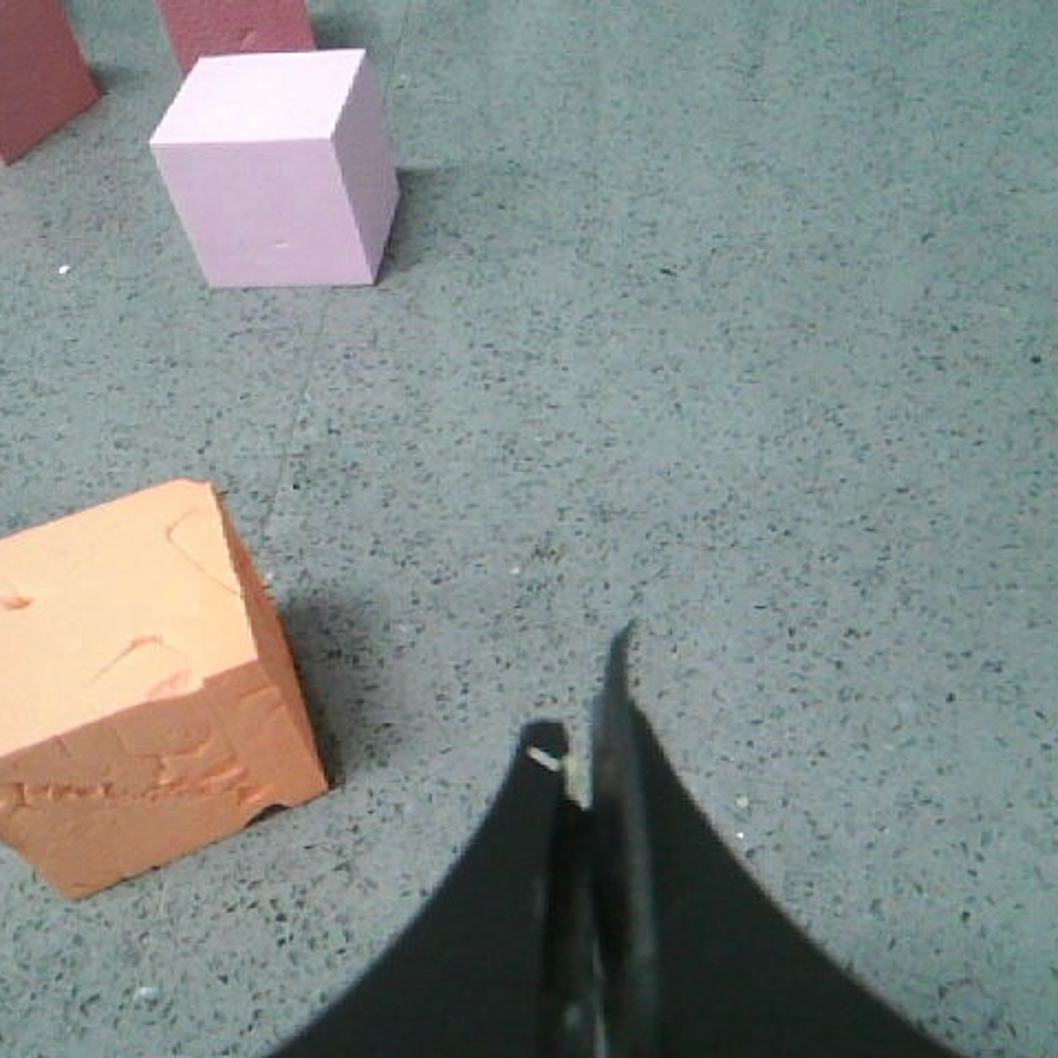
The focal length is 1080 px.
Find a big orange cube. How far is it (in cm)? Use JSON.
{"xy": [122, 721], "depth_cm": 21.8}
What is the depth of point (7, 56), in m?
0.466
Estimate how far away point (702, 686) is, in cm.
27.6
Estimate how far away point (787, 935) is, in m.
0.074
